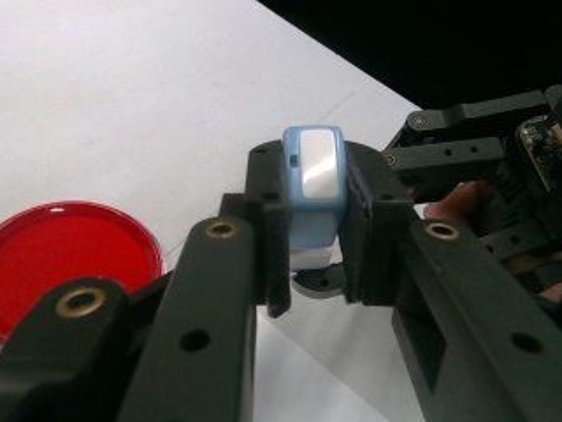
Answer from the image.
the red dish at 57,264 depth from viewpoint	16.8 cm
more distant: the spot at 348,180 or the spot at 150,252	the spot at 150,252
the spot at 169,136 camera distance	26.5 cm
